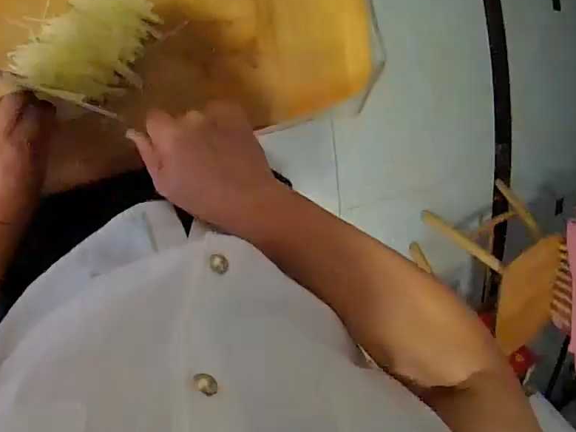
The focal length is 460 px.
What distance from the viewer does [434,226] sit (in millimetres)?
1789

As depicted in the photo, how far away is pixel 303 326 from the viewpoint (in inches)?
9.94

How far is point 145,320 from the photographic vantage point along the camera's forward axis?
0.674ft

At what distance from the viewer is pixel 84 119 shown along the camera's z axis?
0.40 metres

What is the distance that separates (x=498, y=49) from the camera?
162.5cm

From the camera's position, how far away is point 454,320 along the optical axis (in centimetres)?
29.8

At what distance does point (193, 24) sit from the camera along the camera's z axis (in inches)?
16.68

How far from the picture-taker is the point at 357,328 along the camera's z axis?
31.6 cm
